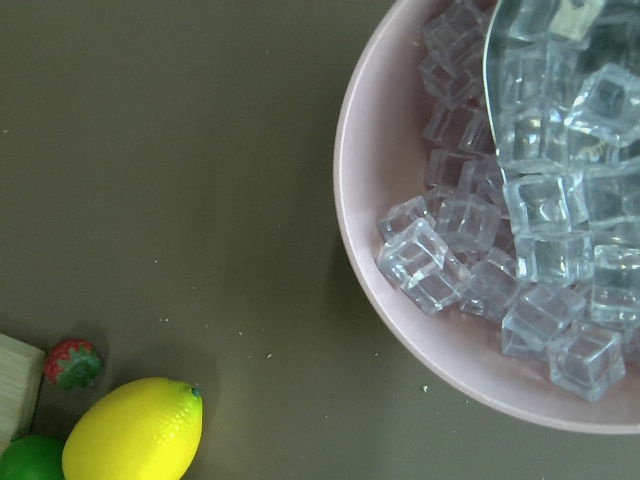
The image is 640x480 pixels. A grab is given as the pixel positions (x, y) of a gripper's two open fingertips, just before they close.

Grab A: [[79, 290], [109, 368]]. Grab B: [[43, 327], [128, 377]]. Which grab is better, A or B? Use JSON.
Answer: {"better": "B", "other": "slips"}

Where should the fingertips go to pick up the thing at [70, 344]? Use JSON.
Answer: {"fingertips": [[66, 322], [98, 398]]}

